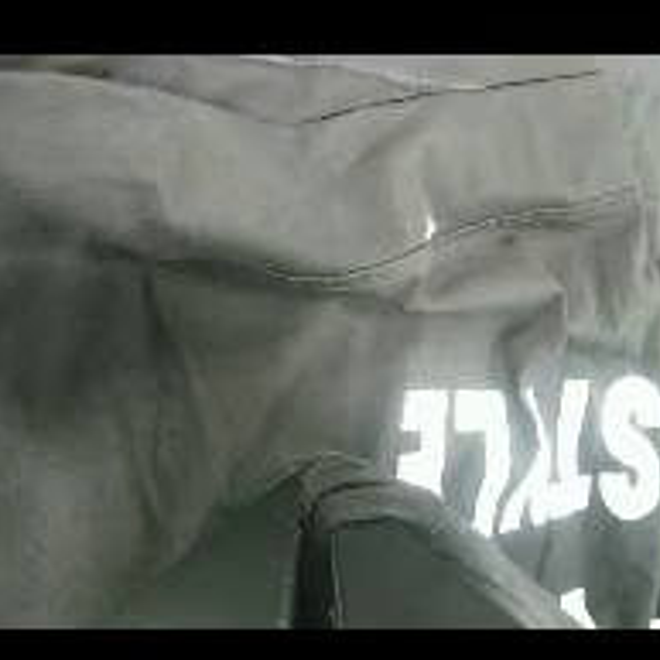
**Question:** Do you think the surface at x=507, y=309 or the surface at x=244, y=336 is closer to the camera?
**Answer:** surface at x=244, y=336

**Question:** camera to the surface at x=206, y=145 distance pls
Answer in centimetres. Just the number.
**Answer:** 32

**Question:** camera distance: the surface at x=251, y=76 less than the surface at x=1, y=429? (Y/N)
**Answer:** N.

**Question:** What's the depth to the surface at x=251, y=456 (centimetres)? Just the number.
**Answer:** 33

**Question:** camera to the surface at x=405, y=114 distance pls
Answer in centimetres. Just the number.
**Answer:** 38

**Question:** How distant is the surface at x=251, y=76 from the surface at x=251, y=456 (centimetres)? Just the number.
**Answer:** 15

